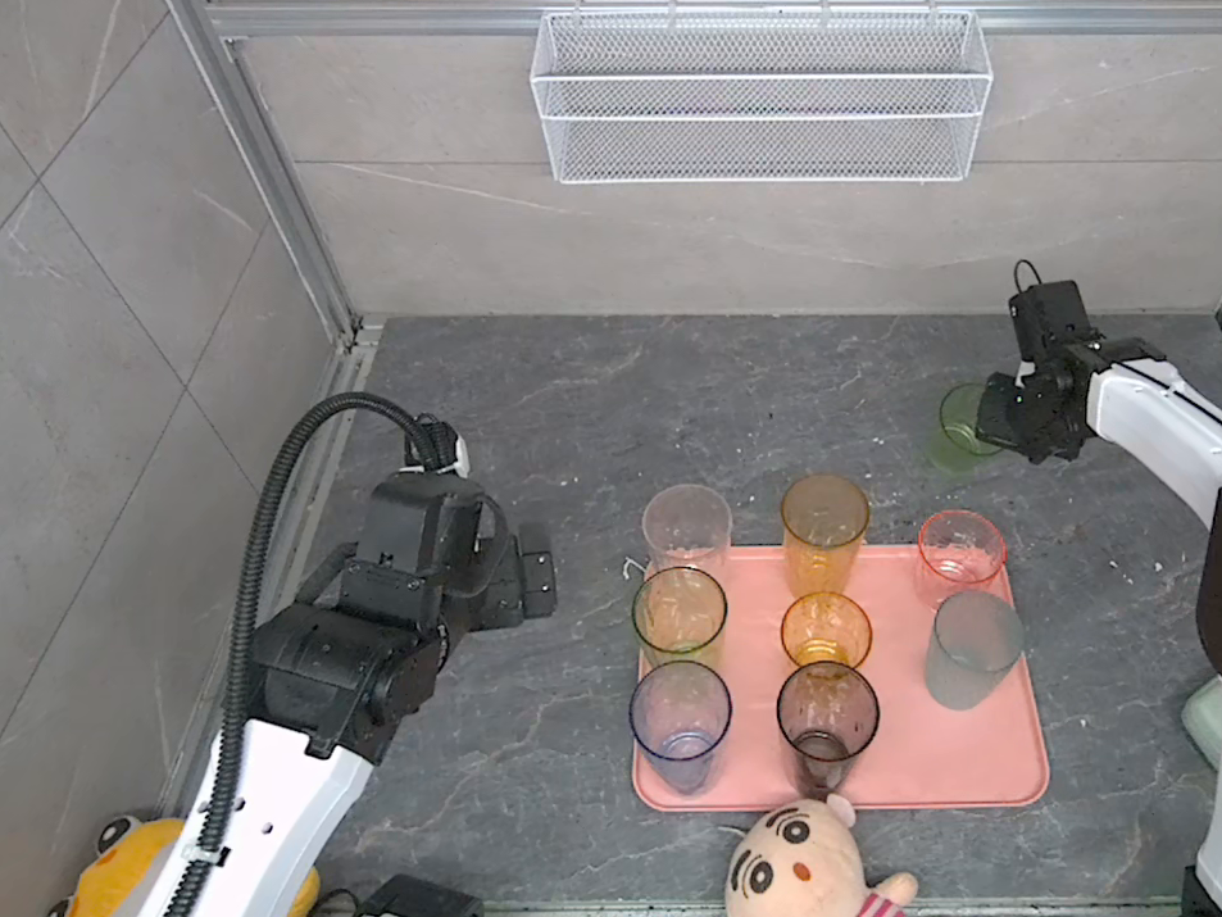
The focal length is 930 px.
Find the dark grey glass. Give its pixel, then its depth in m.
(825, 729), 0.870 m
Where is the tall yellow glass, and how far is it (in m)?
(822, 541), 0.854 m
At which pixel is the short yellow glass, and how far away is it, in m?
(820, 625), 0.910 m
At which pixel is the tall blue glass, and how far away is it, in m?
(684, 727), 0.855 m
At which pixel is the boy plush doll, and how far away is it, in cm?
(799, 865), 72.5 cm
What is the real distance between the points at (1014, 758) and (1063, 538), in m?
0.261
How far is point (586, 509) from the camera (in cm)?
104.9
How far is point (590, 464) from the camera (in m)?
1.089
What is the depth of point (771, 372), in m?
1.183
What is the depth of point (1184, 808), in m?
0.844
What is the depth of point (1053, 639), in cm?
94.9
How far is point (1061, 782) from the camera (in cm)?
85.9
